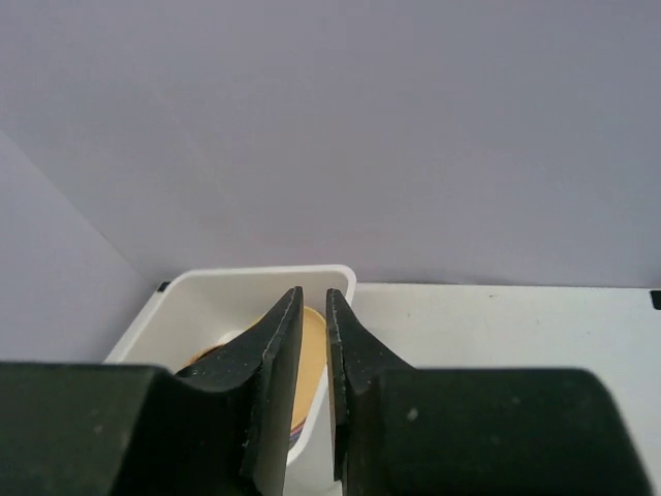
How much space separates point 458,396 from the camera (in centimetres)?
3.2

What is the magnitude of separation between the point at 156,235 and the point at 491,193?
672 mm

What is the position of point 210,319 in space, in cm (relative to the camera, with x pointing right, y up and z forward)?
(-21.8, -11.9, 73.1)

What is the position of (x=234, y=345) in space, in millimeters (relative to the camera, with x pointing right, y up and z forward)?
(-22, -21, 92)

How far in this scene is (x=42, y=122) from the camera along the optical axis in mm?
710

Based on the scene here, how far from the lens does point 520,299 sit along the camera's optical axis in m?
0.619

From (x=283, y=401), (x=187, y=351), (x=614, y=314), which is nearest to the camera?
(x=283, y=401)

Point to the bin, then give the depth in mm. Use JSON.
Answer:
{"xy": [208, 295], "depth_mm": 704}

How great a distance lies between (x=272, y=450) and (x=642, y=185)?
0.545 m

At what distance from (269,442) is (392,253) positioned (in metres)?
0.618

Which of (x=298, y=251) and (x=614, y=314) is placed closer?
(x=614, y=314)

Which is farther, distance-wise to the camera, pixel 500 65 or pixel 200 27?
pixel 200 27

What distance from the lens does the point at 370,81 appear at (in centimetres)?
47.9

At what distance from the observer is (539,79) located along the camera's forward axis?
0.418 metres

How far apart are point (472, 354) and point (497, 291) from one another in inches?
4.79

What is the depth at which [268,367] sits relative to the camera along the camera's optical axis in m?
0.079

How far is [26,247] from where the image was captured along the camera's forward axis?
2.536 ft

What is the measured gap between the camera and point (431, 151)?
1.707 ft
